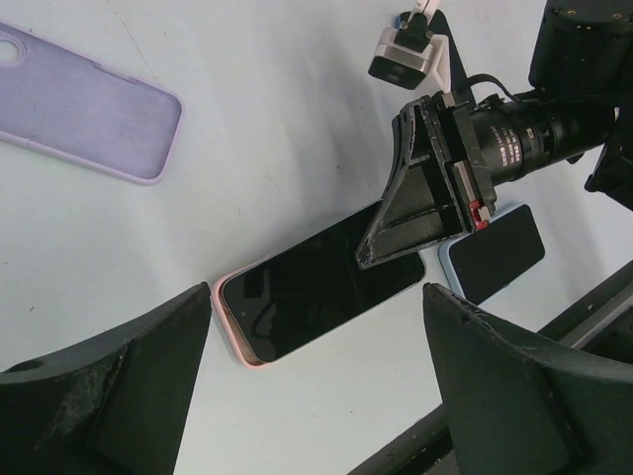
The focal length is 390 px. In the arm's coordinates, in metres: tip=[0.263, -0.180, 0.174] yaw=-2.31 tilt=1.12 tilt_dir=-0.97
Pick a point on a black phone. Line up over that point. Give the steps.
Black phone: pixel (275, 306)
Where the gripper would land: (227, 298)
Error right in the image ≈ 0.038 m
Error up in the image ≈ -0.006 m
Image right, in the arm's axes = (cos(yaw), sin(yaw)) = (cos(-2.31), sin(-2.31)) = (-0.674, -0.739)
Image up, in the arm's axes = (-sin(yaw), cos(yaw)) = (0.739, -0.674)
Move = error right * image right + error up * image up = 0.038 * (-0.674, -0.739) + (-0.006) * (0.739, -0.674) = (-0.030, -0.024) m
Target = tip + move = (0.263, -0.180) + (-0.030, -0.024) = (0.233, -0.204) m
Distance to move = sqrt((-0.030)^2 + (-0.024)^2) = 0.038 m
Lined up before moving (within 0.02 m)? 0.038 >= 0.02, so no
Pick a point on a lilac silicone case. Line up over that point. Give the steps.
Lilac silicone case: pixel (71, 109)
Where the gripper would land: (227, 298)
Error right in the image ≈ -0.113 m
Error up in the image ≈ 0.127 m
Image right, in the arm's axes = (cos(yaw), sin(yaw)) = (cos(-2.31), sin(-2.31)) = (-0.674, -0.739)
Image up, in the arm's axes = (-sin(yaw), cos(yaw)) = (0.739, -0.674)
Move = error right * image right + error up * image up = -0.113 * (-0.674, -0.739) + 0.127 * (0.739, -0.674) = (0.170, -0.002) m
Target = tip + move = (0.263, -0.180) + (0.170, -0.002) = (0.433, -0.182) m
Distance to move = sqrt(0.170^2 + (-0.002)^2) = 0.170 m
Lined up before moving (within 0.02 m)? 0.170 >= 0.02, so no
